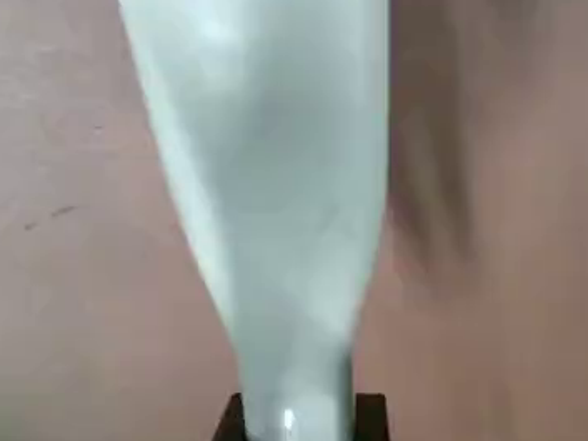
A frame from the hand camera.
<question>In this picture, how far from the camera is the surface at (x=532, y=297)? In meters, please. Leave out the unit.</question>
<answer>0.253</answer>
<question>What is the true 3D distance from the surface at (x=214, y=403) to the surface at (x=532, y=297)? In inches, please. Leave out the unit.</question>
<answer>5.6</answer>
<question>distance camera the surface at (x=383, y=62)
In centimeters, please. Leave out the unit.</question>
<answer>11.0</answer>
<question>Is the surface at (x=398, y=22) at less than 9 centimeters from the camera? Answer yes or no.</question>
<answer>No.</answer>
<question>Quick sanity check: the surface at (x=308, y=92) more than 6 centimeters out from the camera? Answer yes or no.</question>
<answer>Yes.</answer>
